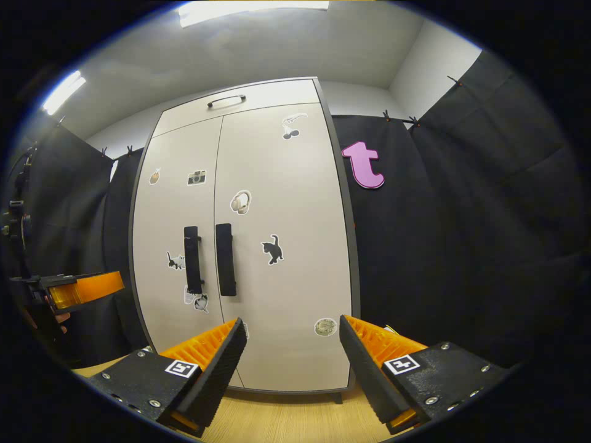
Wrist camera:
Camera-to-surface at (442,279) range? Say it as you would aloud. Sixty-seven centimetres.
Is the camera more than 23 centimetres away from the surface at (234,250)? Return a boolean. True
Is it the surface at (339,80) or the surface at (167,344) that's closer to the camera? The surface at (167,344).
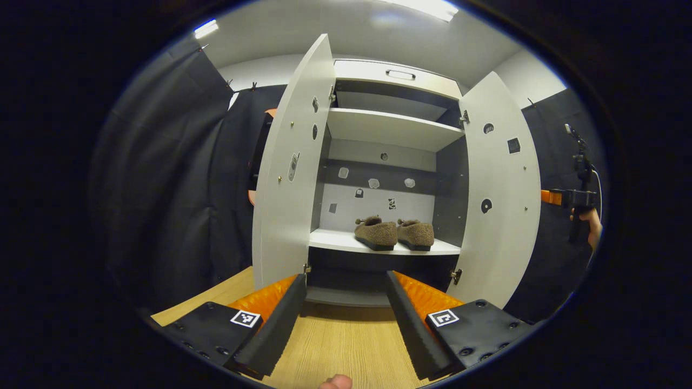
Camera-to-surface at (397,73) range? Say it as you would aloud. Forty-eight centimetres.
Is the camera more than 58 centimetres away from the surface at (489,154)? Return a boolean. False
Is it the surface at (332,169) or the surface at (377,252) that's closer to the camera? The surface at (377,252).
